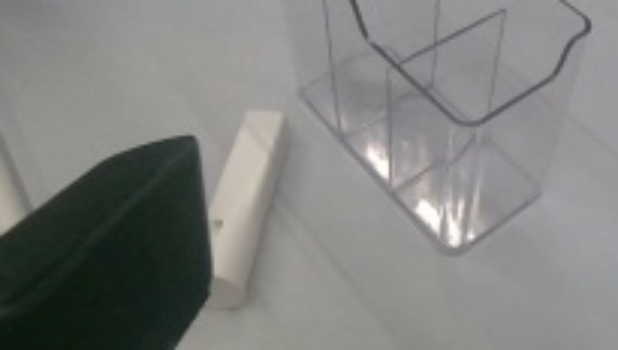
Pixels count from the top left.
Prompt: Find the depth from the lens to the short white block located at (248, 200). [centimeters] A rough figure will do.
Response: 28 cm

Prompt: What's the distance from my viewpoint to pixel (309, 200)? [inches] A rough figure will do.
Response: 12 in

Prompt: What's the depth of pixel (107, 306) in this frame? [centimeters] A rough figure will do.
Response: 7 cm

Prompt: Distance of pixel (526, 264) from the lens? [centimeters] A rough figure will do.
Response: 27 cm

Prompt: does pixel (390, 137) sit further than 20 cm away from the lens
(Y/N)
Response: Y

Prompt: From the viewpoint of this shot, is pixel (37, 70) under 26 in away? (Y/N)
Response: Y

